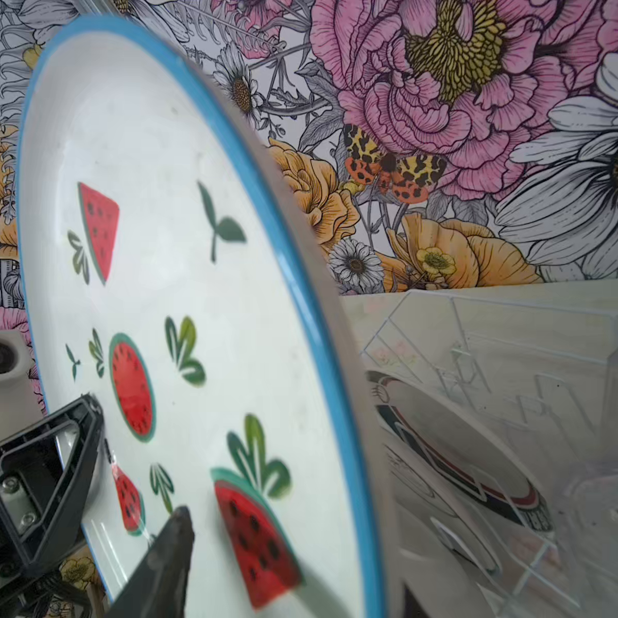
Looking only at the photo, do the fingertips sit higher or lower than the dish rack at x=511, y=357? lower
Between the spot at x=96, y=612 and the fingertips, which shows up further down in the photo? the spot at x=96, y=612
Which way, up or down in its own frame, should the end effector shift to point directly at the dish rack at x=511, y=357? down
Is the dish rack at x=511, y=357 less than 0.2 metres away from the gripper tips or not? nope
